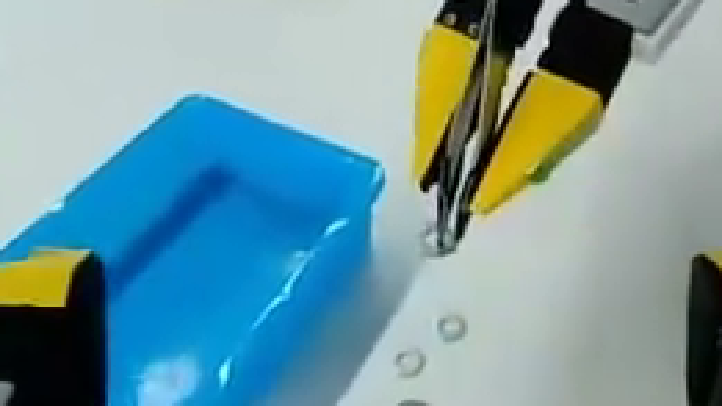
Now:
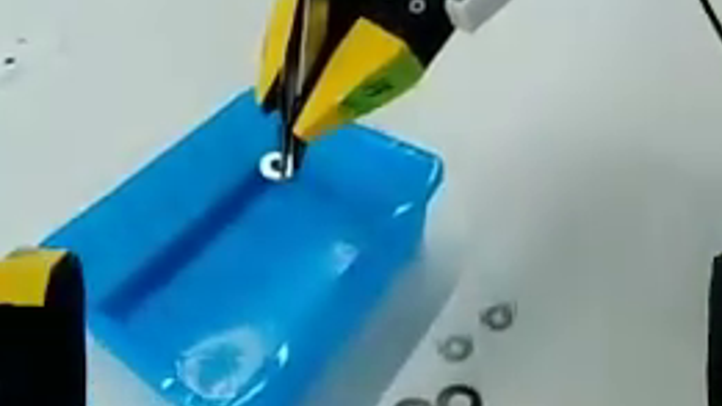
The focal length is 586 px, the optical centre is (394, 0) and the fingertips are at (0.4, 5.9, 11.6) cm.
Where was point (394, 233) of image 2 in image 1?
[339, 242]
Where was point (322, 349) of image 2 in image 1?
[267, 367]
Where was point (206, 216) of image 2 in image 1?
[149, 230]
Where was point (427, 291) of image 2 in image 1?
[376, 302]
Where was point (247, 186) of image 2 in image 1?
[189, 197]
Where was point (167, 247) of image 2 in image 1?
[112, 263]
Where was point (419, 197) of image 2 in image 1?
[361, 204]
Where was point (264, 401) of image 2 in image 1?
out of view
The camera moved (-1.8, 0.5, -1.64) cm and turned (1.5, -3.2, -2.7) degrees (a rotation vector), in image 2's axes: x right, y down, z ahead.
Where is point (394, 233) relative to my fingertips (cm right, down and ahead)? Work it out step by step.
In image 1: (339, 242)
Lens distortion: too large to triangulate
Depth ≈ 24.5 cm
Right of the camera ≈ 0.0 cm
Down from the camera ≈ 10.3 cm
From the fingertips = (right, down, depth) − fingertips = (0.0, 10.3, 24.5) − (0.4, 5.9, 11.6) = (-0.4, 4.4, 12.9) cm
Between the fingers? no
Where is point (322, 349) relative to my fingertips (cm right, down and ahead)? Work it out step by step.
In image 1: (267, 367)
Lens distortion: too large to triangulate
Depth ≈ 21.2 cm
Right of the camera ≈ -3.0 cm
Down from the camera ≈ 14.6 cm
From the fingertips = (right, down, depth) − fingertips = (-3.0, 14.6, 21.2) − (0.4, 5.9, 11.6) = (-3.4, 8.7, 9.6) cm
Between the fingers? no
